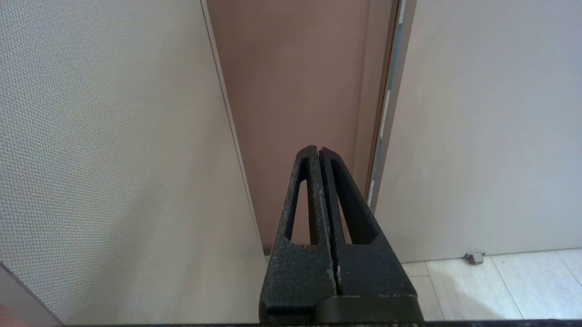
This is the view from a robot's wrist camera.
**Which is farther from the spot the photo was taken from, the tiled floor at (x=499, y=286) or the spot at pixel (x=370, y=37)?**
the tiled floor at (x=499, y=286)

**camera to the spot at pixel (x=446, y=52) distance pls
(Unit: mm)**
approximately 441mm

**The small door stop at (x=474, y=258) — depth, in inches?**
approximately 32.3in

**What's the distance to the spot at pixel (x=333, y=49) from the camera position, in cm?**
approximately 50.9cm

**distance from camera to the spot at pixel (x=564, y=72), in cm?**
approximately 46.8cm

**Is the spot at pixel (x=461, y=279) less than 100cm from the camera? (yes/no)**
yes

